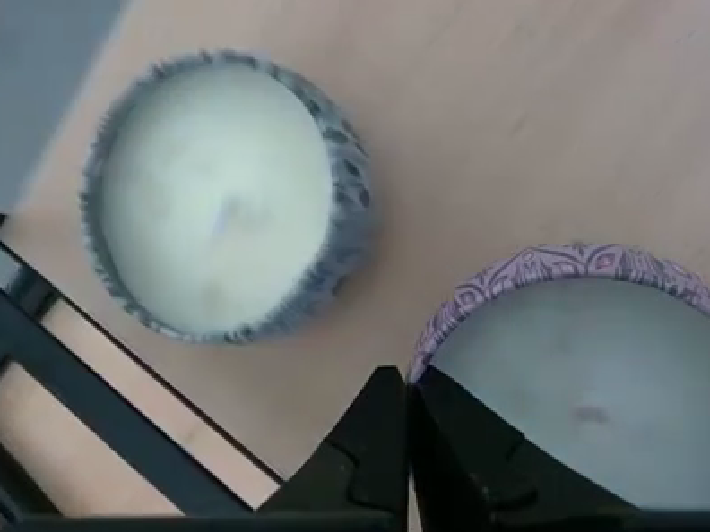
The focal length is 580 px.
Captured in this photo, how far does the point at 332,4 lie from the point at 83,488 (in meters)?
0.308

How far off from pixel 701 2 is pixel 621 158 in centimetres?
7.2

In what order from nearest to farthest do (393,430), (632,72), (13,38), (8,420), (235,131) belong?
(393,430) < (235,131) < (632,72) < (8,420) < (13,38)

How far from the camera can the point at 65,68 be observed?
1316 mm

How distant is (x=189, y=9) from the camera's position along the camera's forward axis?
0.313 metres

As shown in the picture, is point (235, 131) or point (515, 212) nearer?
point (235, 131)

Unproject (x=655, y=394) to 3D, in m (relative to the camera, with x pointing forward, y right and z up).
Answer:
(0.115, 0.060, -0.026)

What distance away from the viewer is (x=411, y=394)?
0.093 m

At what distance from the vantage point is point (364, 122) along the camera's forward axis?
292mm

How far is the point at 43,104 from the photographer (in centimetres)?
133.1

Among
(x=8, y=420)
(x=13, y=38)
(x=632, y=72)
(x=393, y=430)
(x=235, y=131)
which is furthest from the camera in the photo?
(x=13, y=38)

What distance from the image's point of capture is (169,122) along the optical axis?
0.118 m

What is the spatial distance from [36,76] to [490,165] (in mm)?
1384

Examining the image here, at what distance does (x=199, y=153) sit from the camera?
116mm

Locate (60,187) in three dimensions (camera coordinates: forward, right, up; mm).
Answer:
(167, -86, 23)

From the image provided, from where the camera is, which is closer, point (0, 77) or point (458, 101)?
point (458, 101)

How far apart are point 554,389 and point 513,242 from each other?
0.544 ft

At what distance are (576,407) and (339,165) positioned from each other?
0.220ft

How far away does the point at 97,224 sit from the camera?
12.2 centimetres

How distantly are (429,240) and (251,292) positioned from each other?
0.182 metres

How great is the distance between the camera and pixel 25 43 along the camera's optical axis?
4.399 ft

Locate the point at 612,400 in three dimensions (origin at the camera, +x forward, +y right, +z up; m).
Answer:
(0.116, 0.051, -0.027)

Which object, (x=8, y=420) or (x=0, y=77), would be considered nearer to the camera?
(x=8, y=420)
